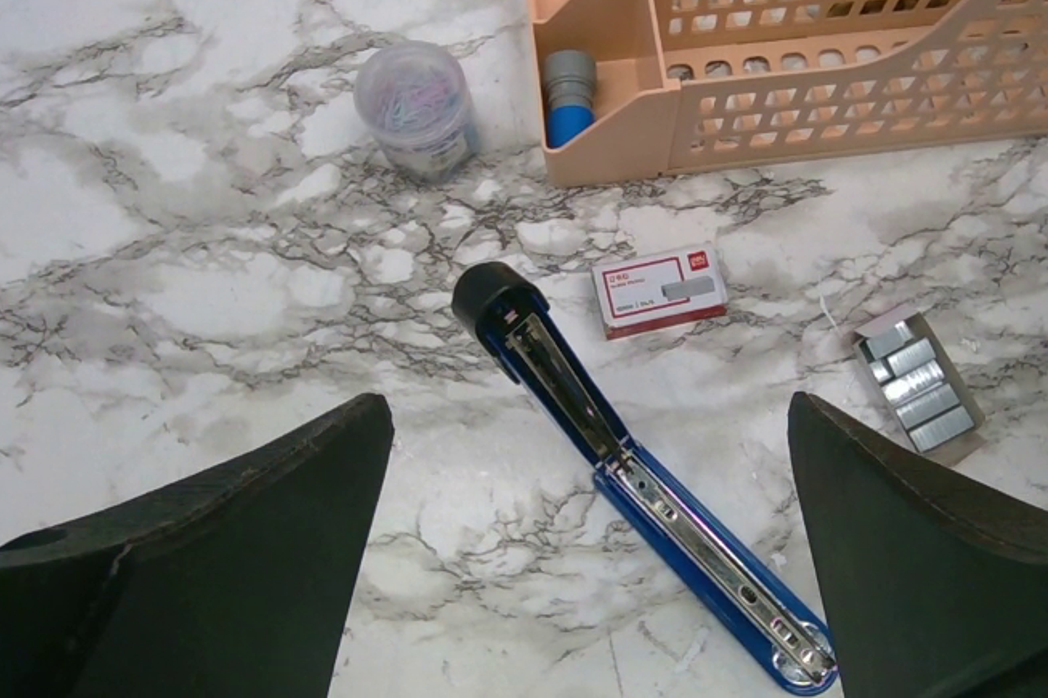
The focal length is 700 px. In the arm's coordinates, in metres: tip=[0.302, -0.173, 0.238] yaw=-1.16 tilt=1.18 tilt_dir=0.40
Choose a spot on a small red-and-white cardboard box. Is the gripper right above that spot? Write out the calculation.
Small red-and-white cardboard box: pixel (658, 289)
Spot straight below the gripper: (594, 486)
Gap right in the image ≈ 0.034 m
Gap up in the image ≈ 0.102 m
Image right, in the arm's axes = (cos(yaw), sin(yaw)) = (cos(-1.16), sin(-1.16)) = (0.399, -0.917)
Image up, in the arm's axes = (-sin(yaw), cos(yaw)) = (0.917, 0.399)
Move = gap right × image right + gap up × image up = 0.034 × (0.399, -0.917) + 0.102 × (0.917, 0.399) = (0.107, 0.010) m
New position = tip + move = (0.302, -0.173) + (0.107, 0.010) = (0.409, -0.163) m
Distance to move = √(0.107² + 0.010²) = 0.107 m
Lined up (within 0.02 m)? 0.107 ≥ 0.02, so no
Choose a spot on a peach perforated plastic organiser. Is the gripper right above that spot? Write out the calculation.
Peach perforated plastic organiser: pixel (843, 40)
Spot straight below the gripper: (594, 486)
Gap right in the image ≈ 0.153 m
Gap up in the image ≈ 0.269 m
Image right, in the arm's axes = (cos(yaw), sin(yaw)) = (cos(-1.16), sin(-1.16)) = (0.399, -0.917)
Image up, in the arm's axes = (-sin(yaw), cos(yaw)) = (0.917, 0.399)
Move = gap right × image right + gap up × image up = 0.153 × (0.399, -0.917) + 0.269 × (0.917, 0.399) = (0.308, -0.033) m
New position = tip + move = (0.302, -0.173) + (0.308, -0.033) = (0.610, -0.206) m
Distance to move = √(0.308² + (-0.033)²) = 0.310 m
Lined up (within 0.02 m)? 0.310 ≥ 0.02, so no
